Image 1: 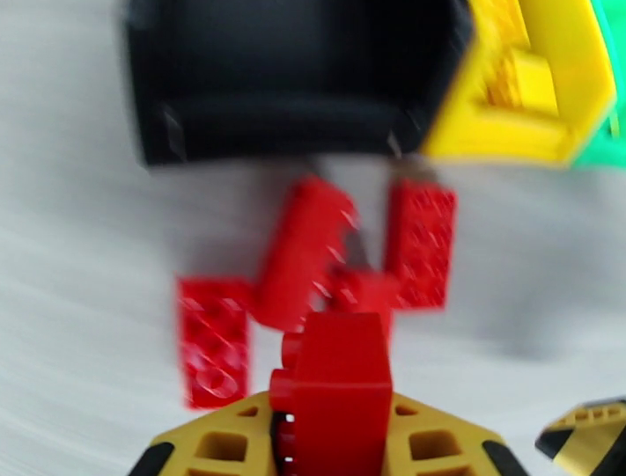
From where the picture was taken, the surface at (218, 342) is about 151 millimetres away.
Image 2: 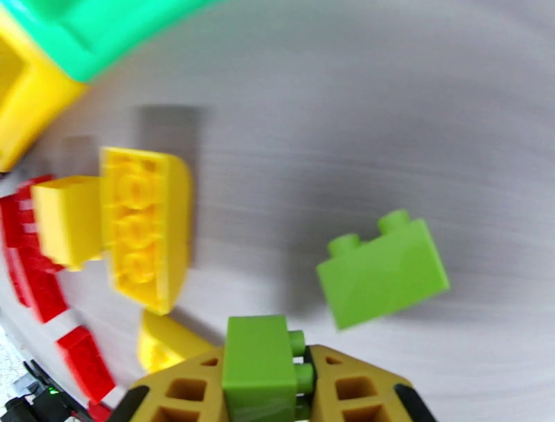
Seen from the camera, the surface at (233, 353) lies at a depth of 71 millimetres.
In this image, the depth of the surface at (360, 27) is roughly 78 millimetres.
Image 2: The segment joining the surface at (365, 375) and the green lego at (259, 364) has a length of 29 millimetres.
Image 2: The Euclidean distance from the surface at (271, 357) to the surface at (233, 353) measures 10 millimetres.
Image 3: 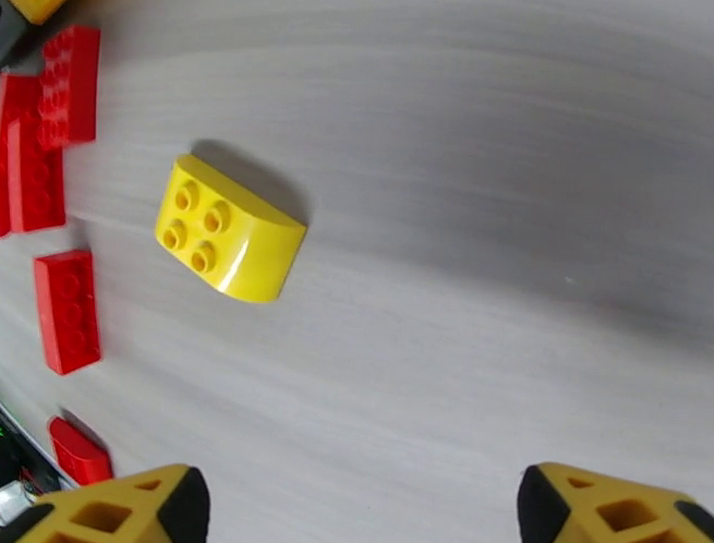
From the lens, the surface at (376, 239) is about 151 millimetres away.
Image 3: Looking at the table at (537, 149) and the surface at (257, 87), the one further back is the surface at (257, 87).
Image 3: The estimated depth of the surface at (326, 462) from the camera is 179 millimetres.
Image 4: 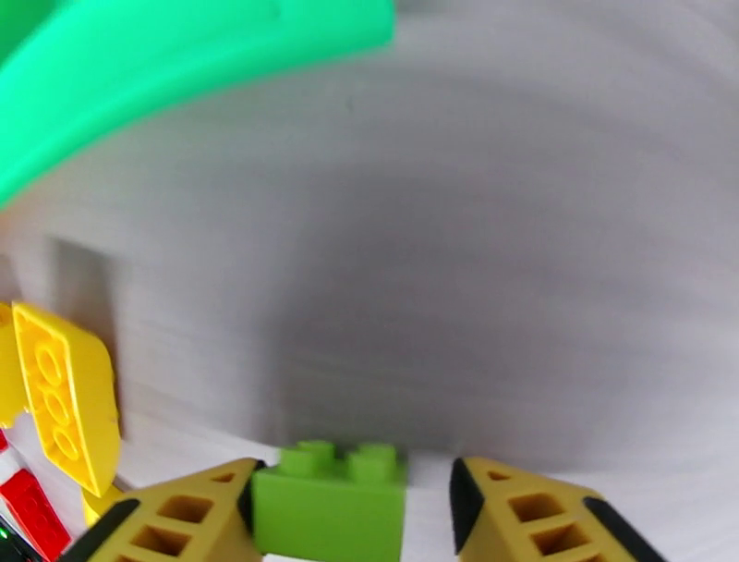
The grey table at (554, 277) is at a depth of 78 millimetres.
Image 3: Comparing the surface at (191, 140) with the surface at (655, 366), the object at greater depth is the surface at (191, 140).
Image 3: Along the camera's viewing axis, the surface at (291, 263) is 166 millimetres out.
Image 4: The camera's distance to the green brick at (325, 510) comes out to 70 millimetres.
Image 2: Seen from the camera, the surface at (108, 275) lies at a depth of 148 millimetres.
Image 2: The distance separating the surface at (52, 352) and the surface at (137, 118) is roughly 337 millimetres.
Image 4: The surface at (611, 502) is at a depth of 91 millimetres.
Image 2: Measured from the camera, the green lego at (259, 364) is 67 millimetres away.
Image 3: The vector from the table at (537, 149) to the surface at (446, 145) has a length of 28 millimetres.
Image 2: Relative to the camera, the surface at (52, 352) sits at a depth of 247 millimetres.
